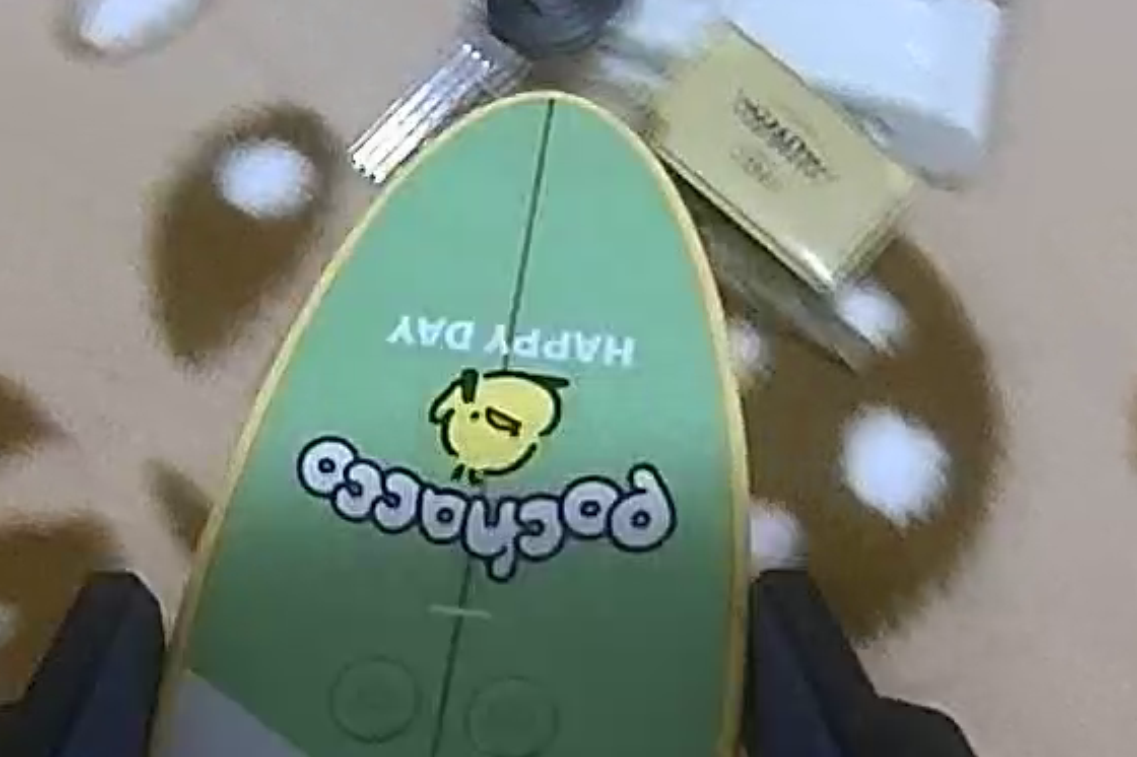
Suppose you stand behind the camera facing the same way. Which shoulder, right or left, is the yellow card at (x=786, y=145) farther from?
Left
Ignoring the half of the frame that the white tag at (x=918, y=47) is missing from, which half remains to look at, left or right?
Right
